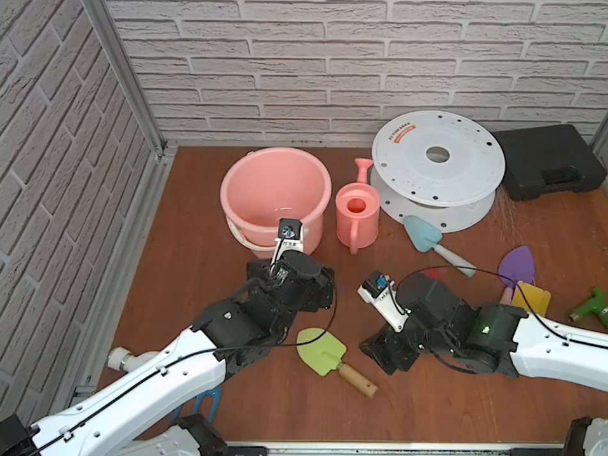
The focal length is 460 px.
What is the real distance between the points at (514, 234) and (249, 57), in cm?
73.9
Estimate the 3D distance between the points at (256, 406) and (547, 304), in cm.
59.4
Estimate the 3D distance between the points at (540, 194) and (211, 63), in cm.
84.2
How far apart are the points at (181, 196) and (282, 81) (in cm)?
37.2
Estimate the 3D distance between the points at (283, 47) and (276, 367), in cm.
68.0
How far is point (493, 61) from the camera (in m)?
1.067
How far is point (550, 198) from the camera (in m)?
1.116
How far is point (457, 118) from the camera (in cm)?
115.7
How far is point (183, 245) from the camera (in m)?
1.041
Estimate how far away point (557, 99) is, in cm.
115.4
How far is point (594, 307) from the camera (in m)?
0.923
